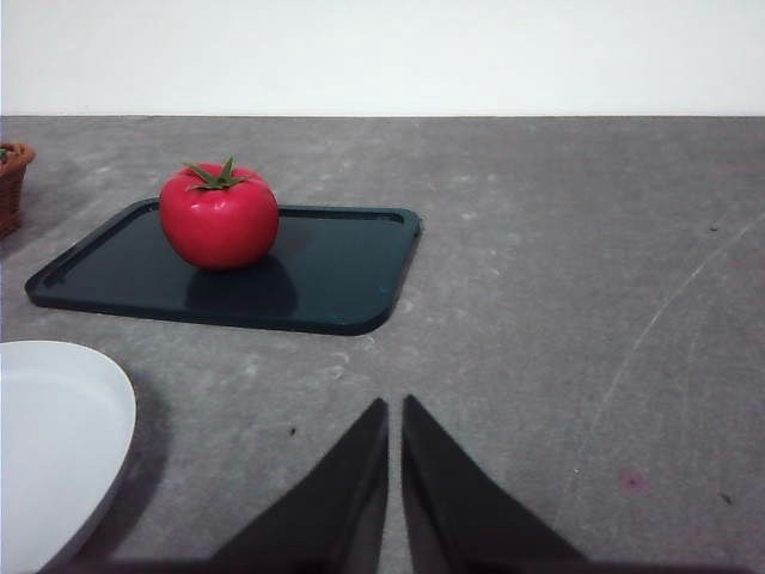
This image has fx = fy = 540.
Relative to the dark tray at (330, 275), the plate at (67, 395) is on the left in the image.
Along the image's vertical axis, the dark tray at (330, 275) is displaced from the plate at (67, 395) in this direction: up.
To reach the tomato at (219, 209), the plate at (67, 395) would have to move horizontally in the image, toward the right.
Looking at the image, the tomato at (219, 209) is positioned relative to the plate at (67, 395) in this vertical direction: up.
